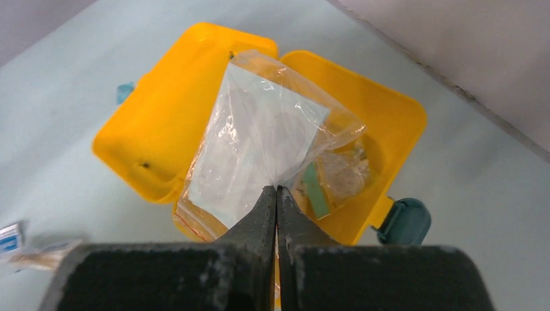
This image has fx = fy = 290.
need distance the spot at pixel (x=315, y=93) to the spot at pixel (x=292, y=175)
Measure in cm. Straight line: 4.4 centimeters.
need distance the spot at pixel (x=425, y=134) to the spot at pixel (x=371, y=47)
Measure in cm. Straight line: 15.8 centimeters.
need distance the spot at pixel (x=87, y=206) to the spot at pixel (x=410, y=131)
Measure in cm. Straight line: 43.2 centimeters.
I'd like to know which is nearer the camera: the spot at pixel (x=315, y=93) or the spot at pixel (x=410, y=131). The spot at pixel (x=315, y=93), it seems.
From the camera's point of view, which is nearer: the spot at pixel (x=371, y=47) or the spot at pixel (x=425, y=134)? the spot at pixel (x=425, y=134)
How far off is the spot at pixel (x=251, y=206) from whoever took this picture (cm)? Approximately 15.5 centimeters.
